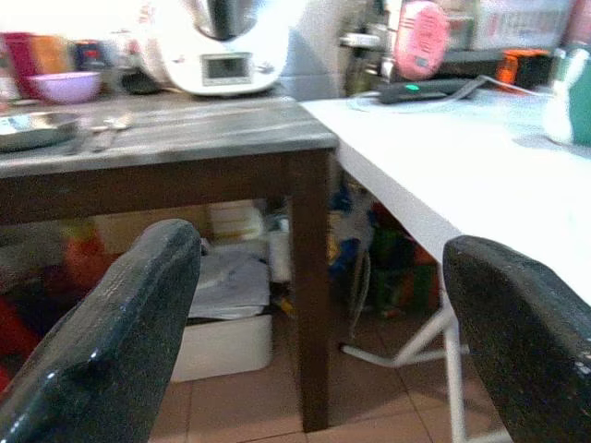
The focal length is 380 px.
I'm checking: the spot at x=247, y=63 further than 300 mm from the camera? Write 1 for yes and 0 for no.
1
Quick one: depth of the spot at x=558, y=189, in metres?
0.331 m
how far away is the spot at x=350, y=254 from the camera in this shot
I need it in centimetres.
100.6 cm
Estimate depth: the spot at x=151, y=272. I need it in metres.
0.072 m
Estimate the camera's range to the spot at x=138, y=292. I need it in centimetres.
6.7 cm
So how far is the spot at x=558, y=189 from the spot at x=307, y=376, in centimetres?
61.9 cm
